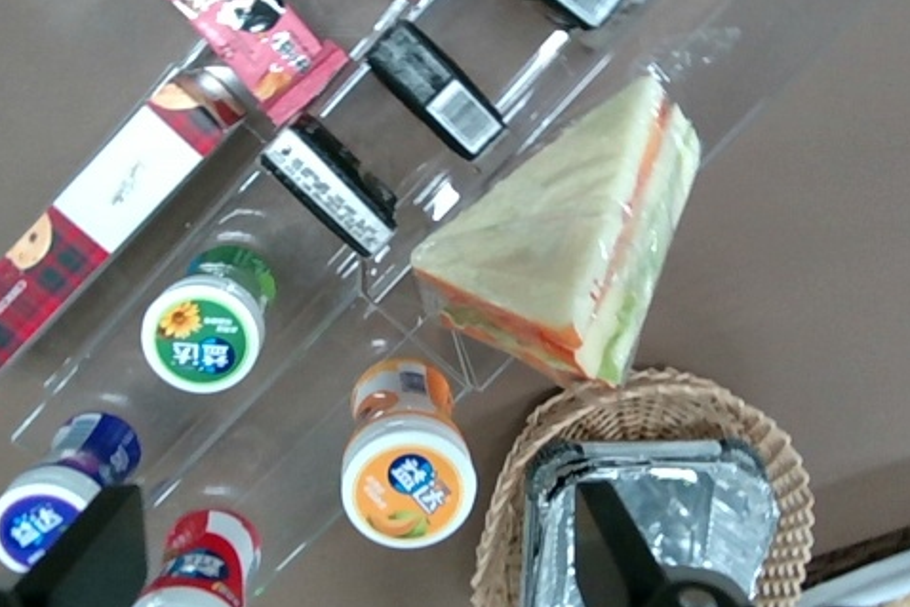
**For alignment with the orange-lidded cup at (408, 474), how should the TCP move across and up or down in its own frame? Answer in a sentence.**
In the end effector's frame, pointing the fingers straight at the orange-lidded cup at (408, 474) calls for a shift of 0.3 in to the right and 2.4 in down.

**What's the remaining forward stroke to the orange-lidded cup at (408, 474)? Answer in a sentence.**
The approach-axis offset between the TCP and the orange-lidded cup at (408, 474) is 5.3 in.

